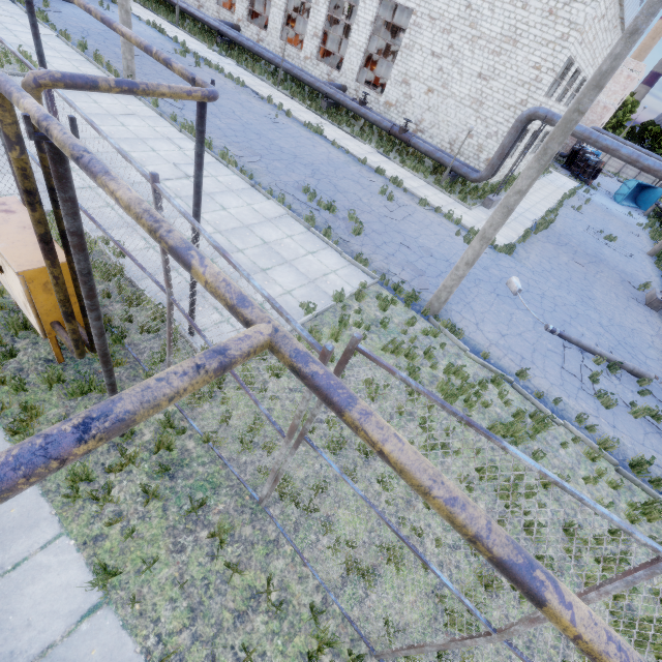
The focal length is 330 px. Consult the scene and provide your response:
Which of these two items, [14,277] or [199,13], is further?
[199,13]

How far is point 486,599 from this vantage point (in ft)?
17.5

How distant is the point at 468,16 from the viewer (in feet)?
68.5

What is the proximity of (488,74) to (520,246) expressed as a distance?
12.6 meters

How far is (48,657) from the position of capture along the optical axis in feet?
11.6

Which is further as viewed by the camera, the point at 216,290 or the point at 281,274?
the point at 281,274

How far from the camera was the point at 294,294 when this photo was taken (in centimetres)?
896

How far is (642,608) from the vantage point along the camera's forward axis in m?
6.06

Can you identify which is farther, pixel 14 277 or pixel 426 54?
pixel 426 54

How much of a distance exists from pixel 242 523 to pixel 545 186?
38798 millimetres

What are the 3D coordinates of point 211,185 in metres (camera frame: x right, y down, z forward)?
(-4.16, -5.06, 11.52)

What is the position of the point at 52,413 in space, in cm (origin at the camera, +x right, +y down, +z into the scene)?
(-433, 128, 514)

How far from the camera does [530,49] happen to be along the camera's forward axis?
64.7 ft

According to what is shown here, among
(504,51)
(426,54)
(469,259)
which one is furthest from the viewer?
(426,54)

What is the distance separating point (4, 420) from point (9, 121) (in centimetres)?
434

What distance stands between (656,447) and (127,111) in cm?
2175

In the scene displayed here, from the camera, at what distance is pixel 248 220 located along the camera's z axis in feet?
35.3

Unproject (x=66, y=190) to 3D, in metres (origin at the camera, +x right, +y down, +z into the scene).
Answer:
(-1.99, -1.05, 2.49)

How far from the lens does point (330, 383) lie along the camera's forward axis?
1436 mm

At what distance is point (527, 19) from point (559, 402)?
23.2 metres

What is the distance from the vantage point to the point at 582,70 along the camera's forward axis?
24.6m

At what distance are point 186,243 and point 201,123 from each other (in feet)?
11.0

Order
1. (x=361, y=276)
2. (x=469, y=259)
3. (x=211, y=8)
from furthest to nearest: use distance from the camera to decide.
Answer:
(x=211, y=8)
(x=361, y=276)
(x=469, y=259)
